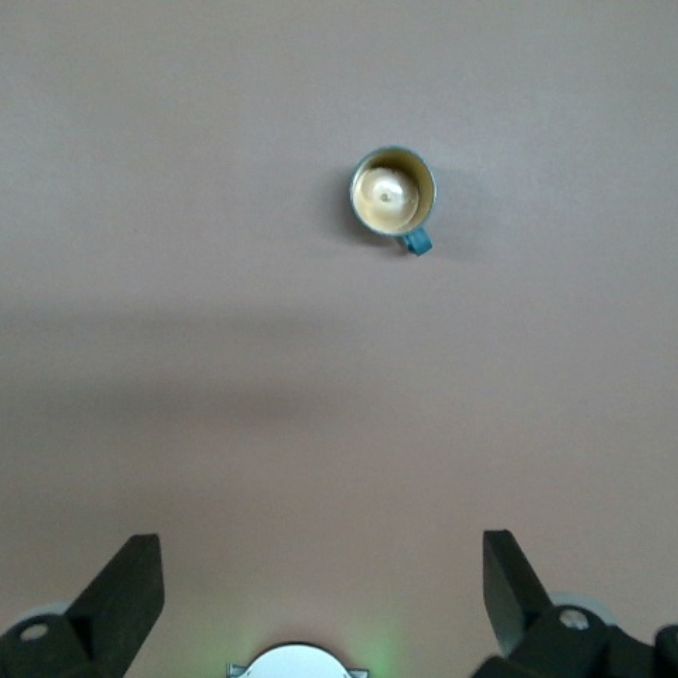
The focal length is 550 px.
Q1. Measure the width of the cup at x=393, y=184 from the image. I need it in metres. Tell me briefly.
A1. In reality, the cup at x=393, y=184 is 0.087 m wide.

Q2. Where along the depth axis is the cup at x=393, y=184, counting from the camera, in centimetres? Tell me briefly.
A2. The range from the camera to the cup at x=393, y=184 is 58.8 cm.

